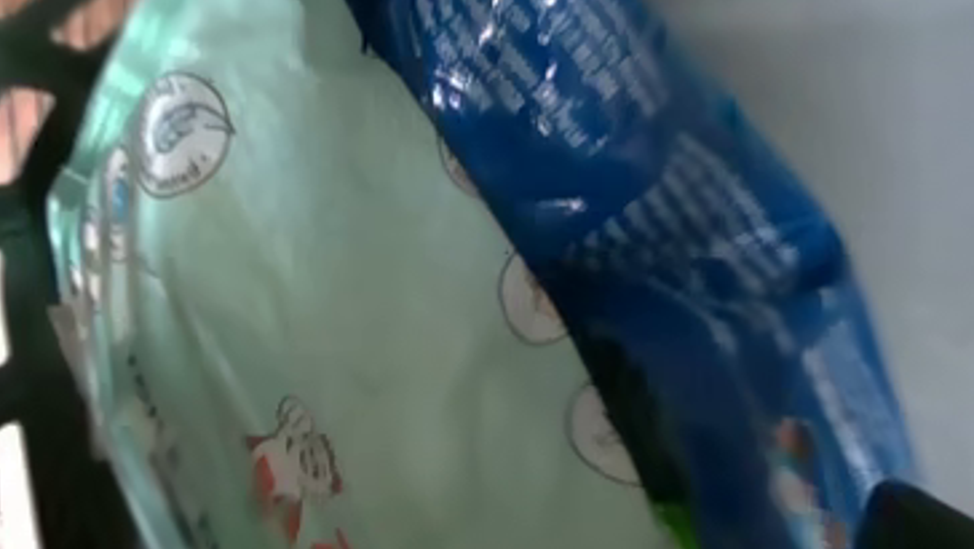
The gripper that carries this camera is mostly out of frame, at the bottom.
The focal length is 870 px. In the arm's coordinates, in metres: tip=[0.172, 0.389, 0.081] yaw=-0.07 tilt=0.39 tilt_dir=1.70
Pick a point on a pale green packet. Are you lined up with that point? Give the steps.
Pale green packet: at (381, 408)
Where the gripper would land: (375, 530)
Error right in the picture ≈ 0.000 m
Error up in the picture ≈ 0.014 m
Picture right, in the arm's axes = (cos(yaw), sin(yaw)) = (cos(-0.07), sin(-0.07)) = (0.998, -0.070)
Picture up, in the arm's axes = (-sin(yaw), cos(yaw)) = (0.070, 0.998)
Move = error right · picture right + error up · picture up = 0.000 · (0.998, -0.070) + 0.014 · (0.070, 0.998) = (0.001, 0.014) m
Target = tip + move = (0.172, 0.389) + (0.001, 0.014) = (0.173, 0.403) m
Distance to move = √(0.001² + 0.014²) = 0.014 m
Lined up (within 0.02 m)? 0.014 < 0.02, so yes
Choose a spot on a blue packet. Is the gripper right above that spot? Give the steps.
Blue packet: at (648, 143)
Where the gripper would land: (375, 530)
Error right in the picture ≈ 0.031 m
Error up in the picture ≈ 0.043 m
Picture right, in the arm's axes = (cos(yaw), sin(yaw)) = (cos(-0.07), sin(-0.07)) = (0.998, -0.070)
Picture up, in the arm's axes = (-sin(yaw), cos(yaw)) = (0.070, 0.998)
Move = error right · picture right + error up · picture up = 0.031 · (0.998, -0.070) + 0.043 · (0.070, 0.998) = (0.034, 0.041) m
Target = tip + move = (0.172, 0.389) + (0.034, 0.041) = (0.206, 0.430) m
Distance to move = √(0.034² + 0.041²) = 0.053 m
Lined up (within 0.02 m)? 0.053 ≥ 0.02, so no
